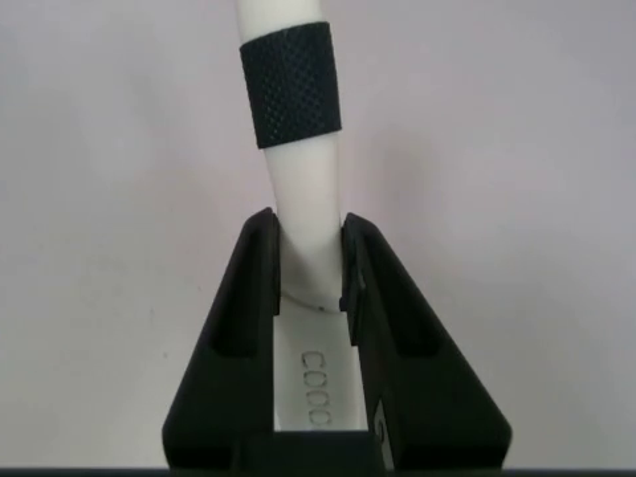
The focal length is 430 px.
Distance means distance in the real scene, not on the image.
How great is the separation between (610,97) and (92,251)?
0.904 feet

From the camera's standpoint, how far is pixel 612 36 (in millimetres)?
242

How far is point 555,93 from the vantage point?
23.4 cm

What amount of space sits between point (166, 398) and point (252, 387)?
0.480 ft

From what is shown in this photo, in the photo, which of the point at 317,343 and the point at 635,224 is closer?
the point at 317,343

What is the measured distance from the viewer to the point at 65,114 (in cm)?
22.2

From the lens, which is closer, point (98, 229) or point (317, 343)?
point (317, 343)

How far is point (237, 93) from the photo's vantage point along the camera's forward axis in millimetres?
228

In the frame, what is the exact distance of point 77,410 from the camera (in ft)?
0.63

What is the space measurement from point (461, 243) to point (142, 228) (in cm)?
15.7

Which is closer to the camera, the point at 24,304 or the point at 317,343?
the point at 317,343

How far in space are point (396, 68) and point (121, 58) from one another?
15.1 centimetres

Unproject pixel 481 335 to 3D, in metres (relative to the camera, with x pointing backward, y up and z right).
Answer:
(-0.207, -0.045, 0.075)

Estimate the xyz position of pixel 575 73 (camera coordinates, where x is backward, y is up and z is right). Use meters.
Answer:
(-0.237, 0.086, 0.134)

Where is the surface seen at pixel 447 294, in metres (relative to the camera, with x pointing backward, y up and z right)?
(-0.210, -0.027, 0.060)

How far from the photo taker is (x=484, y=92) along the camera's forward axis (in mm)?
233

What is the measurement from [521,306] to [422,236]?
0.06 metres

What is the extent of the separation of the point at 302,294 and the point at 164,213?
119 millimetres

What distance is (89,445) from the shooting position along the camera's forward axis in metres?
0.19

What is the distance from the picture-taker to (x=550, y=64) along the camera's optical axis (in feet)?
0.78

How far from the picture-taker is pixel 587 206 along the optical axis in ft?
0.73
